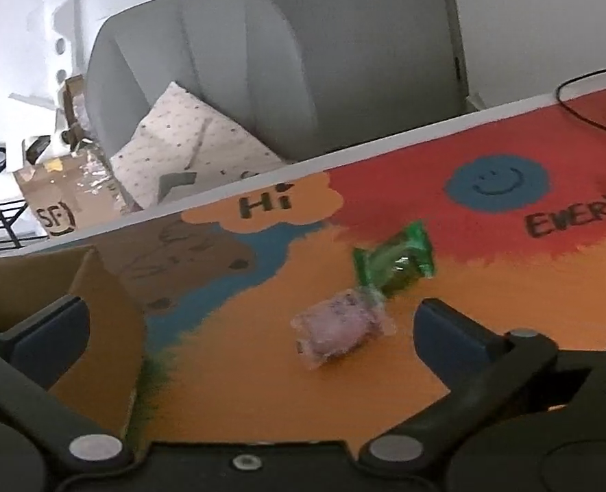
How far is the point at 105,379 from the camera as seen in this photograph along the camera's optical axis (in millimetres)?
278

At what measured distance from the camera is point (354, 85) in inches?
77.63

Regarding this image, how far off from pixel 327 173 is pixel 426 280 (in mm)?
199

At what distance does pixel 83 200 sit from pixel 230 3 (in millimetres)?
1072

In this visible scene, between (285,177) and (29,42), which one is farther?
(29,42)

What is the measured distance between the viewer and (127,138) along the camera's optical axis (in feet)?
3.333

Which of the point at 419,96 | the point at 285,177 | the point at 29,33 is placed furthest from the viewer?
the point at 419,96

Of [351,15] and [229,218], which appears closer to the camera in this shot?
[229,218]

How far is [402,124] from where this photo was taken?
2.095 m

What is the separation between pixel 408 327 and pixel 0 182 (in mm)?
1943

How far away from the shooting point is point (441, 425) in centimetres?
6.7

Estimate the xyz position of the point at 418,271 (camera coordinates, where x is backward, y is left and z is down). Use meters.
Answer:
(-0.344, -0.079, 0.018)

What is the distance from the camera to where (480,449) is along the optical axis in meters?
0.060

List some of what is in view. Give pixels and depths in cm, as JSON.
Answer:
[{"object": "pink wrapped snack", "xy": [336, 326], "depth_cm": 31.4}, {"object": "green wrapped snack", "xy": [395, 261], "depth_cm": 34.2}]

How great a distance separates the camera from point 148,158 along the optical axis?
99.9 centimetres

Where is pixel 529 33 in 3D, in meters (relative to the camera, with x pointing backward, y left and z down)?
(-1.329, -0.693, -0.604)

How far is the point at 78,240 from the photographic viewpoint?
1.742ft

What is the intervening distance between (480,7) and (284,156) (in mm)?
1068
